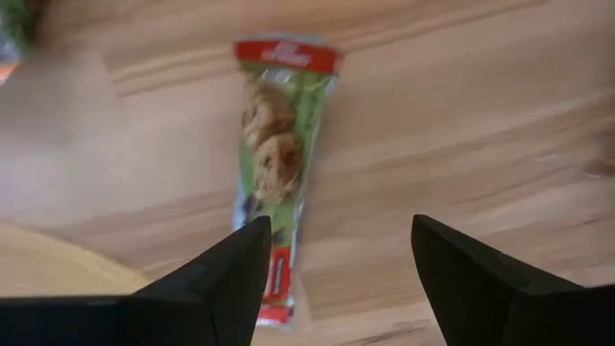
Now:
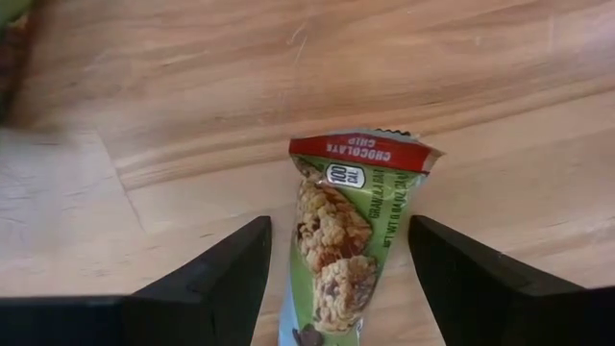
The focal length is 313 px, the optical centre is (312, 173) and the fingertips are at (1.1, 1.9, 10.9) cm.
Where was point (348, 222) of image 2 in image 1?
[277, 108]
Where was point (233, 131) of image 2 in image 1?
[200, 47]
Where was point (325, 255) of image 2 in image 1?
[261, 135]
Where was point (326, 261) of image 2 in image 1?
[261, 140]
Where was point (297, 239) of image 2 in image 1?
[242, 126]
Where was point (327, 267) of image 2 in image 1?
[262, 145]
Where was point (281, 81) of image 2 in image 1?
[237, 7]
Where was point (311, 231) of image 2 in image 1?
[251, 117]
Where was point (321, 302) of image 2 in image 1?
[259, 174]
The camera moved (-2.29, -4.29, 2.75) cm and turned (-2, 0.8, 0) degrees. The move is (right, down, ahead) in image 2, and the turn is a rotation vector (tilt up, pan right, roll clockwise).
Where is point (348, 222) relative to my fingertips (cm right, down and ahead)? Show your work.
Same point in image 1: (277, 108)
Lens distortion: small
Corrected for the turn = (277, 108) rotated by (2, -0.8, 0) degrees = (272, 96)
Shift in y = 96 - 222 = -126 px
Pixels from centre = 96 - 173 = -77 px
Depth = (focal length * move down - pixels from centre * move ahead) / shift = (313 * (-4.29) - (-77) * 2.75) / (-126) = (-1342.77 - (-211.75)) / (-126) = -1131.02 / (-126) = 9.0 cm
Right of the camera = (x - centre x) * depth / focal length = (348 - 312) * 9.0 / 313 = 1.0 cm
Down from the camera = (y - centre y) * depth / focal length = (222 - 173) * 9.0 / 313 = 1.4 cm
Offset = (right, down, depth) - fingertips = (1.0, 1.4, 9.0) - (1.1, 1.9, 10.9) = (-0.1, -0.5, -1.9) cm
Between the fingers? maybe
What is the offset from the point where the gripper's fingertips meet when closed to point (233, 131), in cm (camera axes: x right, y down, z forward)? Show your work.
Same point in image 1: (200, 47)
Lens distortion: small
Corrected for the turn = (200, 47) rotated by (2, -0.8, 0) degrees = (193, 33)
Shift in y = 33 - 131 = -98 px
Pixels from centre = 33 - 173 = -140 px
Depth = (focal length * move down - pixels from centre * move ahead) / shift = (313 * (-4.29) - (-140) * 2.75) / (-98) = (-1342.77 - (-385)) / (-98) = -957.77 / (-98) = 9.8 cm
Right of the camera = (x - centre x) * depth / focal length = (233 - 312) * 9.8 / 313 = -2.5 cm
Down from the camera = (y - centre y) * depth / focal length = (131 - 173) * 9.8 / 313 = -1.3 cm
Offset = (right, down, depth) - fingertips = (-2.5, -1.3, 9.8) - (1.1, 1.9, 10.9) = (-3.6, -3.2, -1.1) cm
Between the fingers? no
